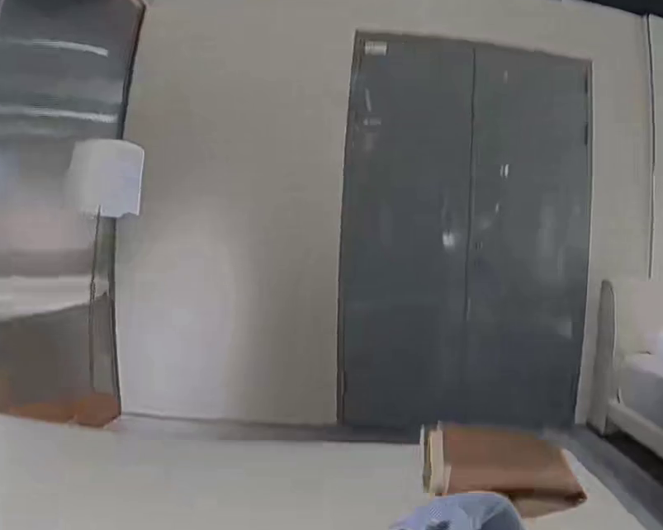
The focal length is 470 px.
what depth is the spot at pixel (173, 316) at
2.68m
What's the depth to the spot at pixel (42, 411)?
1.54m
Which is nearer to us in this shot, the spot at pixel (298, 356) or the spot at pixel (120, 191)?
the spot at pixel (120, 191)
please estimate depth for the spot at pixel (265, 312)
2.64m
Distance of the spot at pixel (639, 412) from the lens?
1.91m
How far do you reckon the spot at pixel (42, 411) is from the spot at pixel (265, 312)?
1.35m
Give me the depth of the spot at pixel (510, 118).
2.53m
Estimate the distance that separates the spot at pixel (298, 356) and the spot at pixel (120, 191).
1.31m
